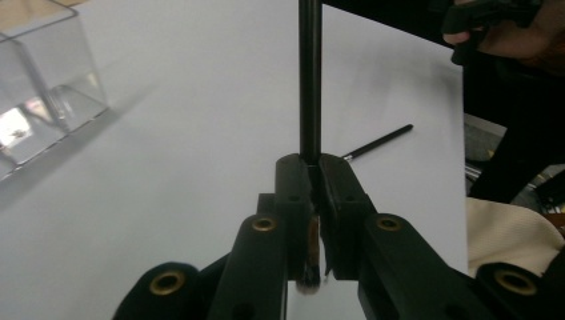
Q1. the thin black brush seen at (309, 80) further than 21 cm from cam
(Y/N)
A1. N

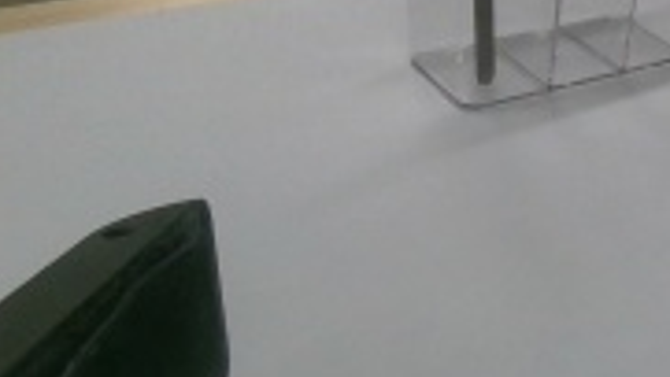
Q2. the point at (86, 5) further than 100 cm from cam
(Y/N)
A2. N

